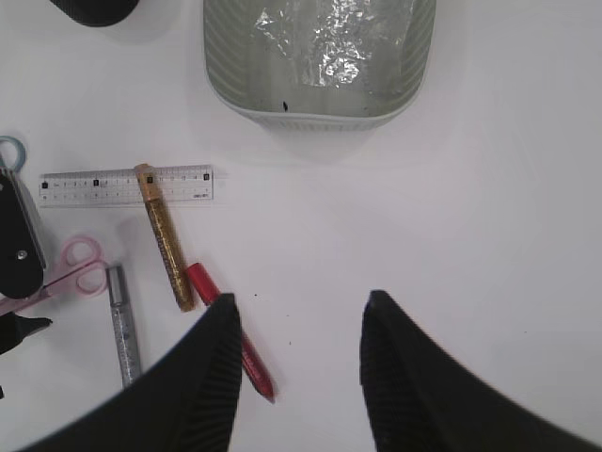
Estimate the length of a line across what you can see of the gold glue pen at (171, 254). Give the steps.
Actual size ≈ 13.0 cm
Edge pixels: (143, 165), (189, 310)
Size in pixels = √((189 - 143)² + (310 - 165)²) = 152 px
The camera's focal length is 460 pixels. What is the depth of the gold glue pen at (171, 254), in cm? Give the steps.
Depth = focal length · actual size / size in pixels = 460 · 13.0 / 152 = 39.3 cm
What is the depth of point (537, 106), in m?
0.383
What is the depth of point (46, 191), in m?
0.411
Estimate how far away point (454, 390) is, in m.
0.074
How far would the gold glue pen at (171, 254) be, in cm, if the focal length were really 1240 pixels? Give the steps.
Depth = focal length · actual size / size in pixels = 1240 · 13.0 / 152 = 106.1 cm
